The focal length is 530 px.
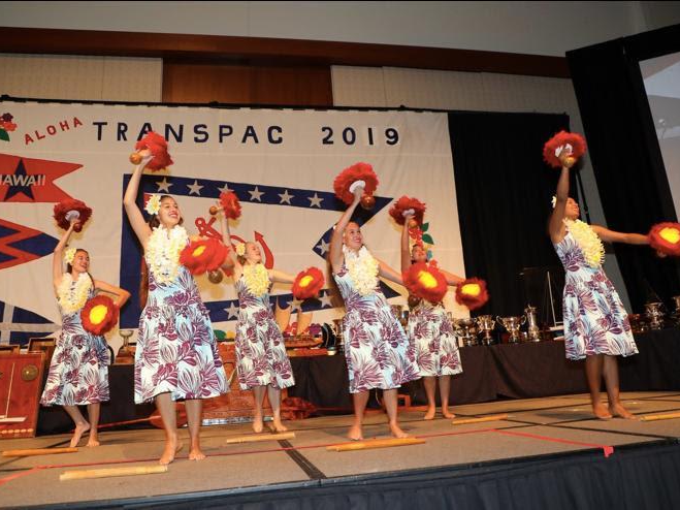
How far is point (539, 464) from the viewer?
2372mm

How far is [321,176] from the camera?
7.71m

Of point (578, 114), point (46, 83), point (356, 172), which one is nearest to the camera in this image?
point (356, 172)

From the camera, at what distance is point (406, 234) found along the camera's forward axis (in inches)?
161

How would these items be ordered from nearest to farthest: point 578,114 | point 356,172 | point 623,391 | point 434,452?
1. point 434,452
2. point 356,172
3. point 623,391
4. point 578,114

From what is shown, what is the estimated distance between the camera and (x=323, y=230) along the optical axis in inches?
296

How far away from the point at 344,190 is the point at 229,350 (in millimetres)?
2968

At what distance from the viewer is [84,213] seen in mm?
4215

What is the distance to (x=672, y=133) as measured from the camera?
7028mm

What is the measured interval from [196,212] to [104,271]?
139 cm

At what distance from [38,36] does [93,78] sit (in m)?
0.87

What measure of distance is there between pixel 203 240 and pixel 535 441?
2.13m

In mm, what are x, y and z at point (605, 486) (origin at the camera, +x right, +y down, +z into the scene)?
(1181, 1032, 2385)

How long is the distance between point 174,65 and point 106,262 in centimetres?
334

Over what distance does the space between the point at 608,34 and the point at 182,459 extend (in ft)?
29.8

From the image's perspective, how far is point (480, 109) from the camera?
900 cm

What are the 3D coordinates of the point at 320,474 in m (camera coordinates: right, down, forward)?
(-0.09, 0.95, 2.30)

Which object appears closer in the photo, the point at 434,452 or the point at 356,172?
the point at 434,452

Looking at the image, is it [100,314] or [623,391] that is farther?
[623,391]

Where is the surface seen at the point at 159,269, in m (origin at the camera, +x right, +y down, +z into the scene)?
(-1.03, 0.08, 3.02)

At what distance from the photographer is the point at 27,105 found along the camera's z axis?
716 centimetres

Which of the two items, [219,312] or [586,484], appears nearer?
[586,484]

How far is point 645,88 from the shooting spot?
7319 millimetres
